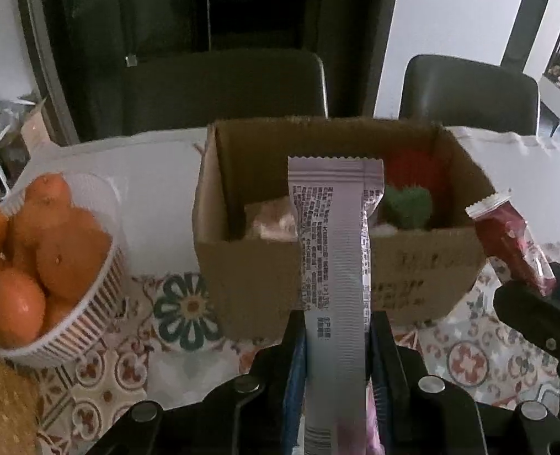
Give me the range from the camera to point (62, 119). Tell me briefly. In camera coordinates, point (62, 119) has a depth of 1.359 meters.
Give me the range from the camera to point (243, 343). Tell me briefly. In camera coordinates, point (243, 343) has a depth of 0.319 meters.
Give me the range from the camera to point (419, 18). Tell me briefly. In camera coordinates, point (419, 18) has a depth of 1.098 meters.
Give me the range from the camera to point (433, 400). Tell me briefly. In camera coordinates, point (433, 400) has a depth of 0.067 meters.
